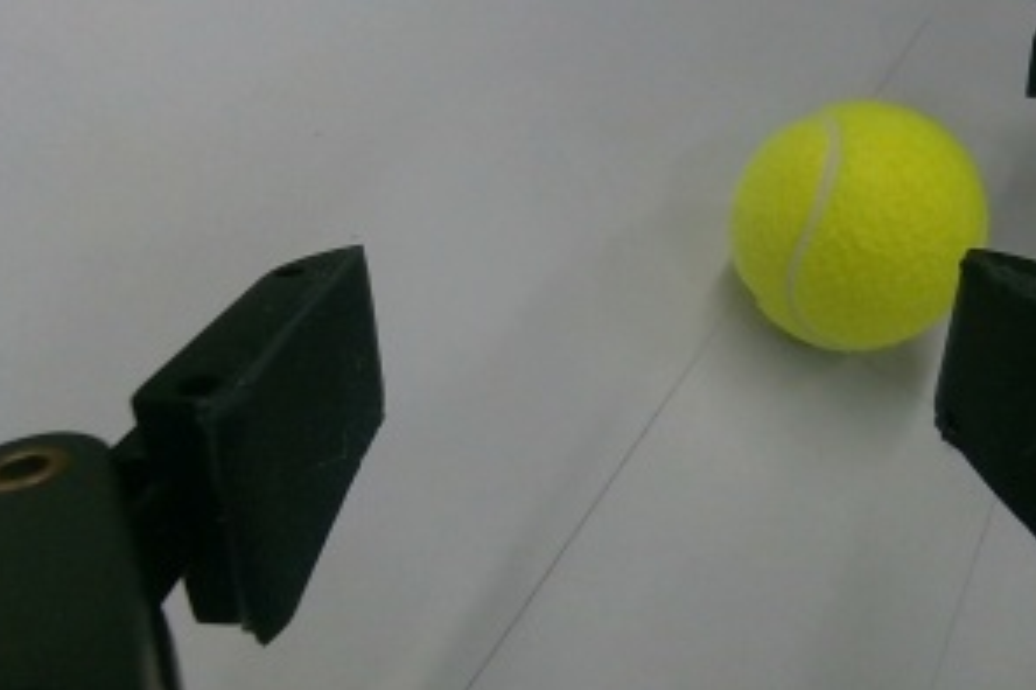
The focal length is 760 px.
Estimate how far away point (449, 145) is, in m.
0.242
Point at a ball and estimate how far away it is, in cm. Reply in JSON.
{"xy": [859, 222], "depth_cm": 18.0}
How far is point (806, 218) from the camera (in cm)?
18.4
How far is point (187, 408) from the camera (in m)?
0.069
